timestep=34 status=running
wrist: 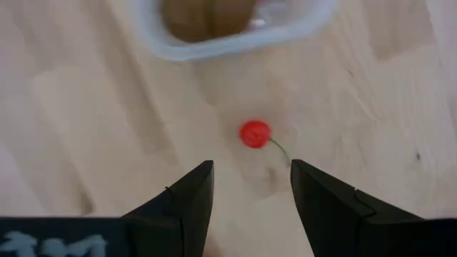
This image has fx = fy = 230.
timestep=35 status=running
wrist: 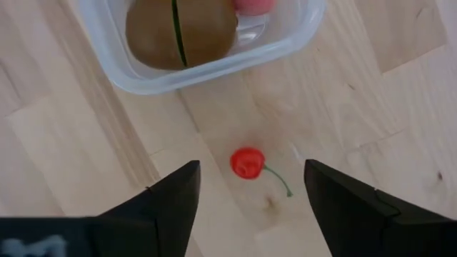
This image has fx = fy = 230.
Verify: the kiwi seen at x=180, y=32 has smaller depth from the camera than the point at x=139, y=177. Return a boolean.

True

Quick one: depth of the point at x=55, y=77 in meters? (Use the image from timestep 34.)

It's about 0.197 metres away.

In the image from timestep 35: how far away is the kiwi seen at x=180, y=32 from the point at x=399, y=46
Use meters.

About 0.153 metres, straight-line.

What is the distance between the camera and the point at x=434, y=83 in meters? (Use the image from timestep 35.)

I'd estimate 0.166 metres.

